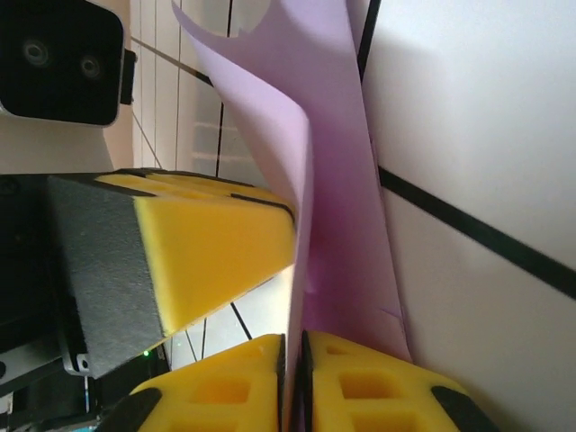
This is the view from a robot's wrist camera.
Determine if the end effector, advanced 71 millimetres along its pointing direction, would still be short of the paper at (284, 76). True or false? false
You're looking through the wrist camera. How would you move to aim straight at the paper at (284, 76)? left: 3 millimetres; up: 63 millimetres
